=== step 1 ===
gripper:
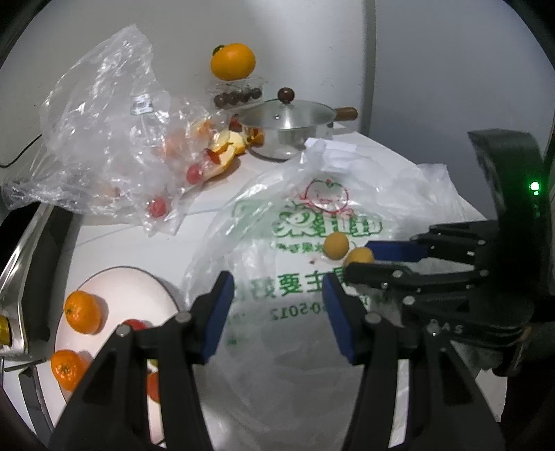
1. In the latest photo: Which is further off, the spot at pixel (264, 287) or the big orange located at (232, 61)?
The big orange located at (232, 61)
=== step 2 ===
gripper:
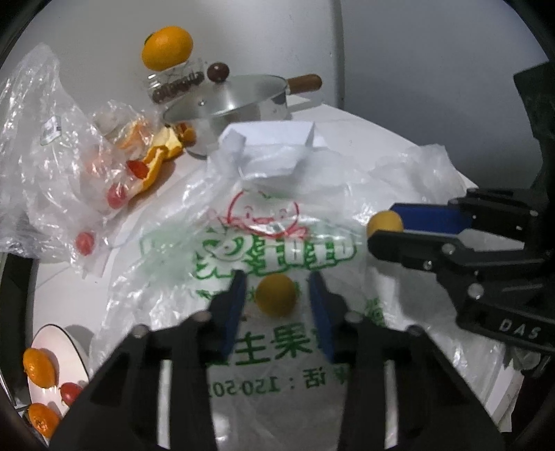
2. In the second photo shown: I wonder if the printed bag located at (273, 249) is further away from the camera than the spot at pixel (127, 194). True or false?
False
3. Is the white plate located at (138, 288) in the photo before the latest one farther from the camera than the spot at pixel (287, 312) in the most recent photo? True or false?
True
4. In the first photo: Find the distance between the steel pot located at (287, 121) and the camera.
Approximately 29.4 cm
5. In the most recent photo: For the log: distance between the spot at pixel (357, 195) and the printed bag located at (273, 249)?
Approximately 7.4 cm
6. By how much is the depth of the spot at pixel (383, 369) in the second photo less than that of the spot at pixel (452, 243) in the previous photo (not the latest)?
7.7 cm
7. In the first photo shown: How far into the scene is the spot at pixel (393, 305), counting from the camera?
Approximately 15.9 cm
